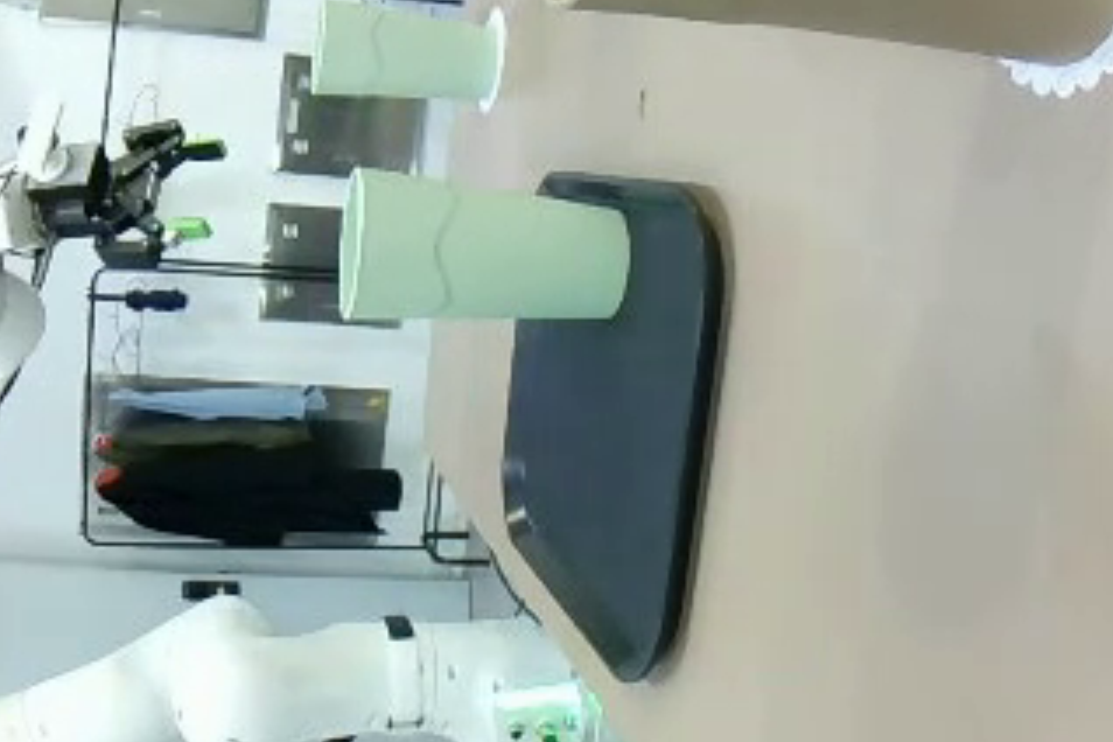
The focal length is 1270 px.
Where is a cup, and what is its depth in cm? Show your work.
Position in the image: (428, 246)
Edge pixels: (484, 190), (484, 316)
Size in pixels = 316 - 190 = 126 px
True size: about 7.1 cm
Distance = focal length * true size / size in pixels = 1270 * 7.1 / 126 = 71.6 cm
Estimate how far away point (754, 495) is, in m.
0.565
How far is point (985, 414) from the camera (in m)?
0.400
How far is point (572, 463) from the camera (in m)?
0.796
